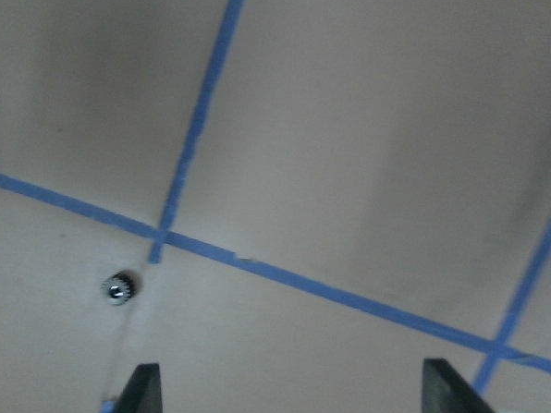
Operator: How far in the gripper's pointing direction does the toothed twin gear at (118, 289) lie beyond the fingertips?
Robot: Around 15.4 cm to go.
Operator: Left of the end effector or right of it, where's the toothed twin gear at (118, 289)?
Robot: It's left for the toothed twin gear at (118, 289).
